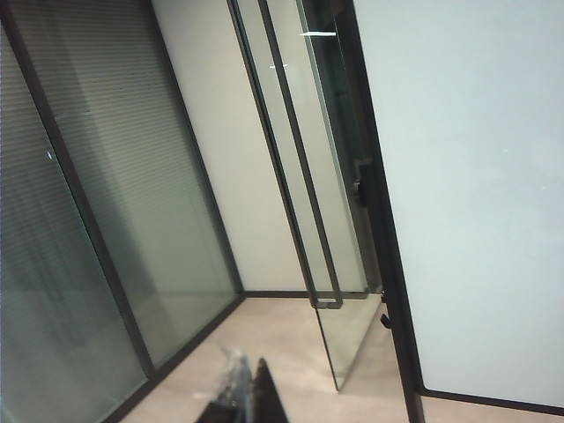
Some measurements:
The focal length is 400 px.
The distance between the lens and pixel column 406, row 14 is 0.555 m.
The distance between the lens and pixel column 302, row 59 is 1.871 m.
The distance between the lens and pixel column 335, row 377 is 1.844 m.
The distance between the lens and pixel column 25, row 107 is 1.763 m.
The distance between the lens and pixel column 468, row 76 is 0.547 m.
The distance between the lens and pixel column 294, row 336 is 2.367 m.
